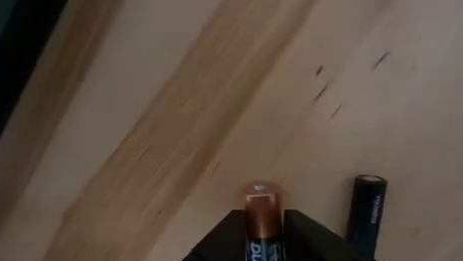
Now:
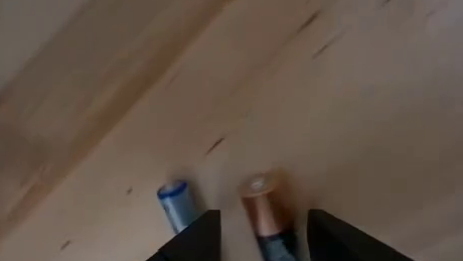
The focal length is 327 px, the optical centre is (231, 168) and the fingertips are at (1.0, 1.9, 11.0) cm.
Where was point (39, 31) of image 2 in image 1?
[100, 152]
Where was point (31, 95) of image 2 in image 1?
[97, 205]
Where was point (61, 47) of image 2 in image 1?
[120, 160]
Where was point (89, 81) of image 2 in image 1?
[147, 181]
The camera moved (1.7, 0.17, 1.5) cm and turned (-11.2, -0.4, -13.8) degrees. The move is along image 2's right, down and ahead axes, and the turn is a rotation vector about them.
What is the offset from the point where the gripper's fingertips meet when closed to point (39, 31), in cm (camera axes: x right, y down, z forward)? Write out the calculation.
Same point in image 1: (100, 152)
Lens distortion: small
Without the rotation = (100, 152) rotated by (11.2, 0.4, 13.8) degrees = (113, 55)
Disparity in x = 113 - 39 = 74 px
Pixels from centre = 113 - 231 = -118 px
Depth = (focal length · move right - pixels from centre · move ahead) / disparity = (327 · 1.7 - (-118) · 1.5) / 74 = (555.9 - (-177)) / 74 = 732.9 / 74 = 9.9 cm
Right of the camera = (x - centre x) · depth / focal length = (39 - 231) · 9.9 / 327 = -5.8 cm
Down from the camera = (y - centre y) · depth / focal length = (31 - 168) · 9.9 / 327 = -4.1 cm
From the fingertips = (right, down, depth) - fingertips = (-5.8, -4.1, 9.9) - (1.0, 1.9, 11.0) = (-6.8, -6.0, -1.1) cm
Is that point where the fingertips would close? no
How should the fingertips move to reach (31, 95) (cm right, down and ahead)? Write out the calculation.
Same point in image 1: (97, 205)
Lens distortion: small
Without the rotation = (97, 205) rotated by (11.2, 0.4, 13.8) degrees = (101, 109)
Disparity in x = 101 - 31 = 70 px
Pixels from centre = 101 - 231 = -130 px
Depth = (focal length · move right - pixels from centre · move ahead) / disparity = (327 · 1.7 - (-130) · 1.5) / 70 = (555.9 - (-195)) / 70 = 750.9 / 70 = 10.7 cm
Right of the camera = (x - centre x) · depth / focal length = (31 - 231) · 10.7 / 327 = -6.5 cm
Down from the camera = (y - centre y) · depth / focal length = (95 - 168) · 10.7 / 327 = -2.4 cm
From the fingertips = (right, down, depth) - fingertips = (-6.5, -2.4, 10.7) - (1.0, 1.9, 11.0) = (-7.5, -4.3, -0.3) cm
Is that point where the fingertips would close? no
